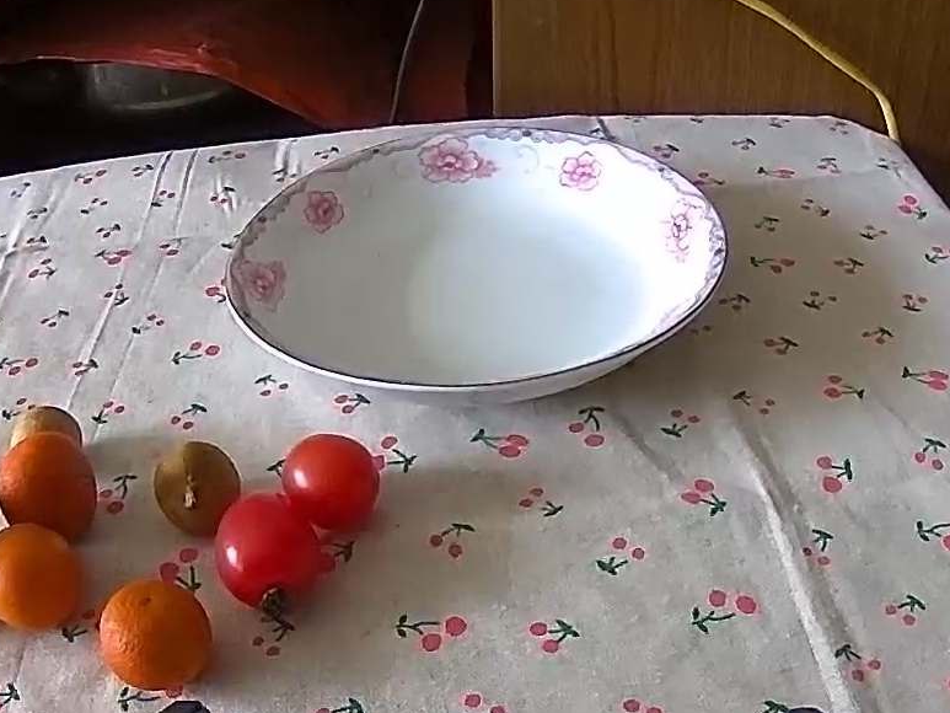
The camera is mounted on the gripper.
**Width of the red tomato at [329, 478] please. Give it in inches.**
1.2

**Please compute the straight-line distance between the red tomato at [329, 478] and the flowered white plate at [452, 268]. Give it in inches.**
5.3

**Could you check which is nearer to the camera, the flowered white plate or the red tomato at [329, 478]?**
red tomato

